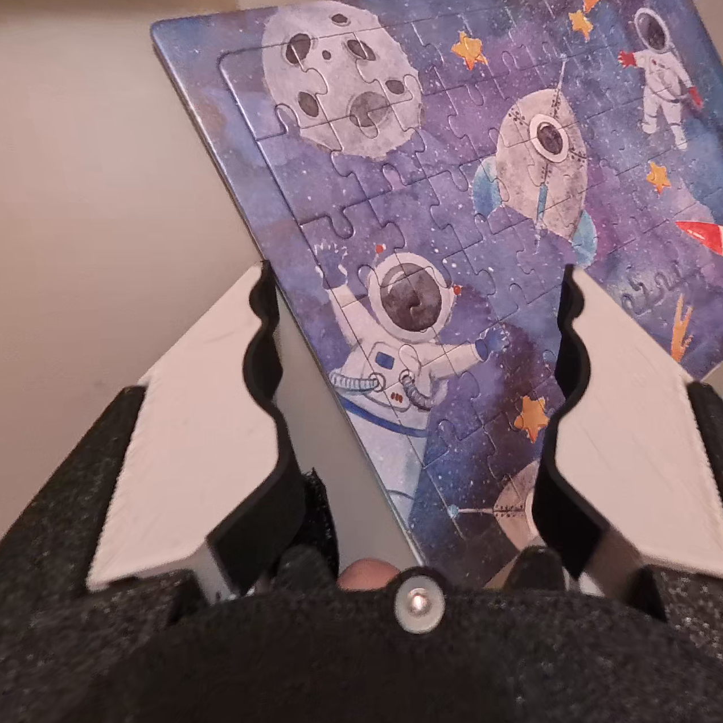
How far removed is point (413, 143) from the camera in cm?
17.2

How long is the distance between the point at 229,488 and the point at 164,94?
5.30 inches

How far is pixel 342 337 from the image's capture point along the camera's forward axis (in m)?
0.158

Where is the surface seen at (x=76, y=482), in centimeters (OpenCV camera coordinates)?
(-4.2, 1.7, 7.9)

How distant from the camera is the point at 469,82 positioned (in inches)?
7.14

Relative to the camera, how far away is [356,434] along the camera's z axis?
15.9cm

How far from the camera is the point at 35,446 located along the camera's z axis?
0.134 meters

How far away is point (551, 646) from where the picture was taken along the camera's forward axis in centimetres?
5.0

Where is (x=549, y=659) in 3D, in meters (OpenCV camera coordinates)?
(0.020, 0.030, 0.049)

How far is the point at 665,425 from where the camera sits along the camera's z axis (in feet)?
0.243

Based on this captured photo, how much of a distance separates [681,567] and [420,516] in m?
0.110

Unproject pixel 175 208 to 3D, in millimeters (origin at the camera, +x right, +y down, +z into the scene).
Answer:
(-55, -48, 145)

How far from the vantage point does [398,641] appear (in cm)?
5.3

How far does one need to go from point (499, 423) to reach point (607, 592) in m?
0.109

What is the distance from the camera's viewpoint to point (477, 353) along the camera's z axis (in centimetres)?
17.4
